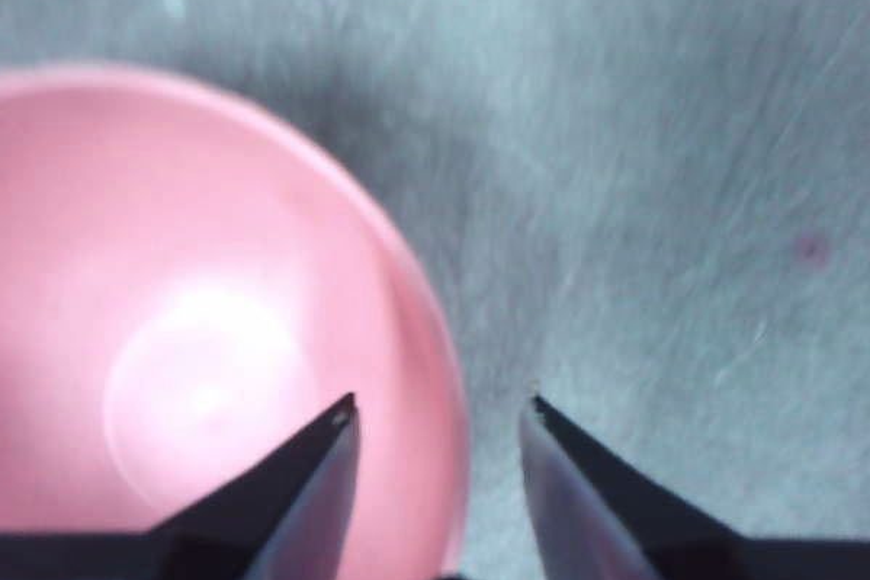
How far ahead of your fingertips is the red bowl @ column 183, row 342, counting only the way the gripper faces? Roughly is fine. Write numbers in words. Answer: Six centimetres.
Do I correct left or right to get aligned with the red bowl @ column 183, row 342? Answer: Left.
